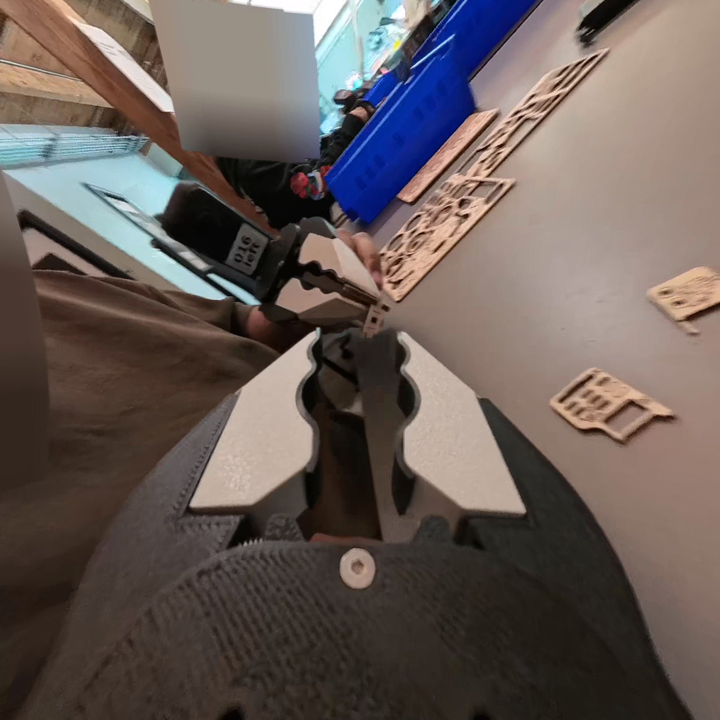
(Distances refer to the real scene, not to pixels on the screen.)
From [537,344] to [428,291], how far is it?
0.14 m

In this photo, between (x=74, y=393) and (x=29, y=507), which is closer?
(x=29, y=507)

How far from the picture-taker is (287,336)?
39.1 cm

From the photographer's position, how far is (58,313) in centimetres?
23.8

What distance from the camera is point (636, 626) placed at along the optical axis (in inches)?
1.85

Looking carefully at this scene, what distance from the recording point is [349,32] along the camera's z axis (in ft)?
14.57

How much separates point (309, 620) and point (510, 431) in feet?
0.21

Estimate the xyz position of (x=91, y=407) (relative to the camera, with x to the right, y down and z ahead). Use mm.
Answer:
(-183, 33, 206)

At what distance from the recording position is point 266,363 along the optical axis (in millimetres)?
330

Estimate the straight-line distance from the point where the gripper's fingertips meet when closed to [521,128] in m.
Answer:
0.38

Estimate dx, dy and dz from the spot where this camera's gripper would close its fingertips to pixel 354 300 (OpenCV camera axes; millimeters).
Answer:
(-3, -22, 31)

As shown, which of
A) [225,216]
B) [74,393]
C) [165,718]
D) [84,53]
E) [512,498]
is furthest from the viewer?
[84,53]

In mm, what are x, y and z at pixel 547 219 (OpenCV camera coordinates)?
(151, -113, 243)

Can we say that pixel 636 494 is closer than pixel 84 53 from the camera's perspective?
Yes

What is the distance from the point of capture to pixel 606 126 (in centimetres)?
25.2

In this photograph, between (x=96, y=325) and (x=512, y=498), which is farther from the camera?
(x=96, y=325)

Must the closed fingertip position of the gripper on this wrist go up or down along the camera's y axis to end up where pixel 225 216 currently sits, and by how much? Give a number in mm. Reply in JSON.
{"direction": "up", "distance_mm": 100}

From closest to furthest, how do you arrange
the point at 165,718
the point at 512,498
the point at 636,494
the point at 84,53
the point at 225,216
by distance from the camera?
the point at 165,718
the point at 512,498
the point at 636,494
the point at 225,216
the point at 84,53

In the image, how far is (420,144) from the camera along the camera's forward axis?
532mm

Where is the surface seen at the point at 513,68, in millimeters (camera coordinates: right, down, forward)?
(250, -474, 492)

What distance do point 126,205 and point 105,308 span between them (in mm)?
814

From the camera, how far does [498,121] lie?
422 millimetres

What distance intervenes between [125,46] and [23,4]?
13.056 feet

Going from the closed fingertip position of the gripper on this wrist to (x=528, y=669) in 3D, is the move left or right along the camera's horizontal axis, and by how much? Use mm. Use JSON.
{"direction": "right", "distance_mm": 22}

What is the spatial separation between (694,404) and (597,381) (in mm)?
33

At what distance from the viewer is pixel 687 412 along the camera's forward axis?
0.12 m

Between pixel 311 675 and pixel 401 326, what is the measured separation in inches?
11.28
